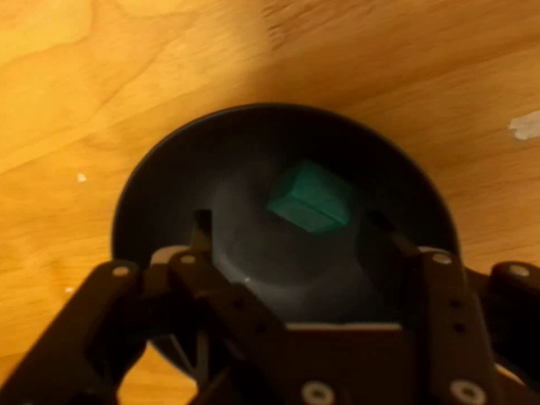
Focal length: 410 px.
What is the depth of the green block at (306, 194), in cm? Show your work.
Real size ≈ 4.2 cm
Edges: (280, 180), (349, 218)
Size in the image = √((349 − 280)² + (218 − 180)²) = 79 px
Depth = focal length × real size ÷ size in the image = 410 × 4.2 ÷ 79 = 21.8 cm
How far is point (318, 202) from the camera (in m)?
0.210
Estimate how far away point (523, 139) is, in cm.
21.1
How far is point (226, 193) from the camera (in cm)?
25.5
